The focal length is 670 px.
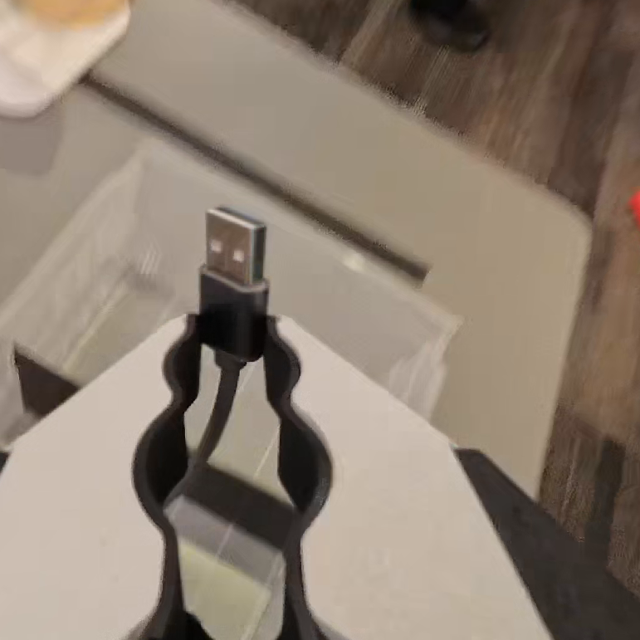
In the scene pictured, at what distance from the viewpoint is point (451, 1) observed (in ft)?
6.514

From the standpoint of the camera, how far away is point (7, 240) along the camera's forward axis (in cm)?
42.6

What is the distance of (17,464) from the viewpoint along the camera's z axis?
0.280 feet

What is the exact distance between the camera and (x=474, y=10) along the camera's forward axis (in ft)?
6.776

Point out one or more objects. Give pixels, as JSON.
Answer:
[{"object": "black USB-A cable plug", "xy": [232, 282]}]
